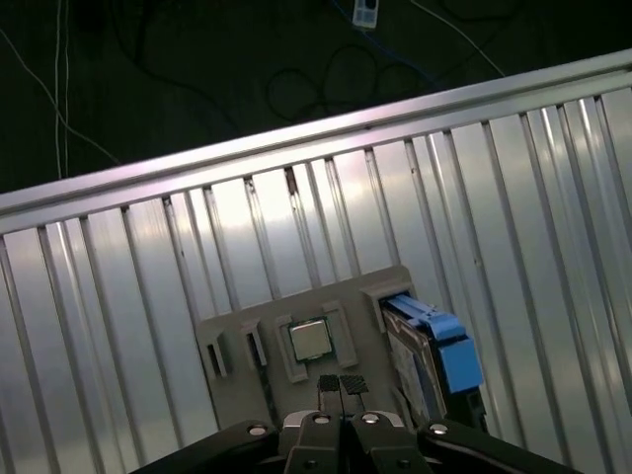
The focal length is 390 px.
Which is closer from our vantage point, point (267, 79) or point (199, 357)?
point (199, 357)

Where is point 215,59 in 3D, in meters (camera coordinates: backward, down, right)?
(-1.202, -0.566, -0.305)

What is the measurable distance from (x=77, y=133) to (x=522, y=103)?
1.251m

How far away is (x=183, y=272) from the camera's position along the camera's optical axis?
1.232ft

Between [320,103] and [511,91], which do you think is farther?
[320,103]

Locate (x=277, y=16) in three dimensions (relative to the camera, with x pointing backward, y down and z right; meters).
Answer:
(-1.209, -0.706, -0.113)

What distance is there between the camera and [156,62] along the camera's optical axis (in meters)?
1.195

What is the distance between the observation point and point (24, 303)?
363 millimetres

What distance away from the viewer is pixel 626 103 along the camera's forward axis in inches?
15.38

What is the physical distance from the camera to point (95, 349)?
36.6cm

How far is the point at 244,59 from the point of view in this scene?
1205mm

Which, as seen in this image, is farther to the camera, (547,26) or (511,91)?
(547,26)

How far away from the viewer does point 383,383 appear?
1.204 feet

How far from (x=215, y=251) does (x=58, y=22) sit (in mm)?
1269

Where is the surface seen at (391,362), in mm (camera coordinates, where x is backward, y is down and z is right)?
(-367, 113, 72)

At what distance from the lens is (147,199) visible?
1.233 ft

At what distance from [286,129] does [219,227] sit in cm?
11.4

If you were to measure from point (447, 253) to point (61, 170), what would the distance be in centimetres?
123.7

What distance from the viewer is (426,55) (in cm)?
123.8

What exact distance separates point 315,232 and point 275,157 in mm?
82

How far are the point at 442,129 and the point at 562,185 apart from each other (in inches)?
5.24
